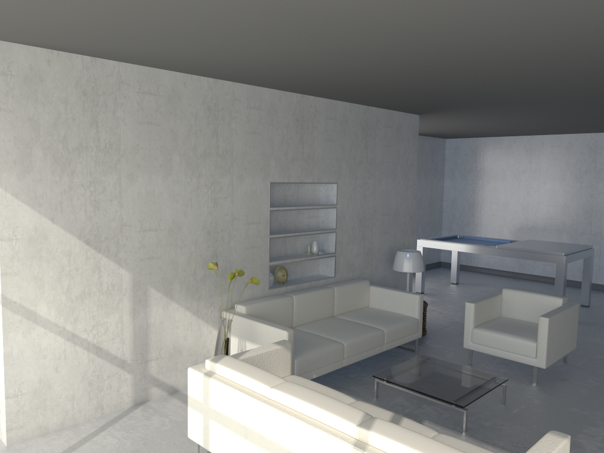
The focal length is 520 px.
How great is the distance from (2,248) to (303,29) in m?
2.22

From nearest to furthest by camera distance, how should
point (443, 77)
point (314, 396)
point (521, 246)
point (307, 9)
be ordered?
1. point (307, 9)
2. point (314, 396)
3. point (443, 77)
4. point (521, 246)

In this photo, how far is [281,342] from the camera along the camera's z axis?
3601mm

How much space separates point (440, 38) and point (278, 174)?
222cm

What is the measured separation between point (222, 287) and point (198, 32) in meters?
2.24

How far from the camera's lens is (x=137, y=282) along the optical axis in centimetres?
386

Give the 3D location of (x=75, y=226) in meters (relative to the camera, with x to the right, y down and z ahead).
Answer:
(-1.52, 0.00, 3.50)

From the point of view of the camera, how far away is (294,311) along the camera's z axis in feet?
15.6

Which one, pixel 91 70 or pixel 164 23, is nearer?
pixel 164 23

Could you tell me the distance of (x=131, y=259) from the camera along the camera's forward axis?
12.5 ft

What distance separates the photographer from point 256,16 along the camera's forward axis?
2529mm

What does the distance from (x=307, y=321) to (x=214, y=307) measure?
93cm

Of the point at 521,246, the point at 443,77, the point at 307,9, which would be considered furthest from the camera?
the point at 521,246

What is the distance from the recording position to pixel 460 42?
2948 mm

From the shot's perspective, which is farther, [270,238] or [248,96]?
[270,238]

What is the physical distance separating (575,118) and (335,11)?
507cm

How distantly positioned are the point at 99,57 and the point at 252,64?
1.02 m

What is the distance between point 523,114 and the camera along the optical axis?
6.12 m

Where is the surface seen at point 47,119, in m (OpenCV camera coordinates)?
(-1.62, -0.68, 3.32)

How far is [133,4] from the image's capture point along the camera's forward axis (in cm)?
239

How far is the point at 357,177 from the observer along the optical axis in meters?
5.61

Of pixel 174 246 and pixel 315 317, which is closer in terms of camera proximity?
pixel 174 246

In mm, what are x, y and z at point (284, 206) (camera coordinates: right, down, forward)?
(-167, -184, 4861)
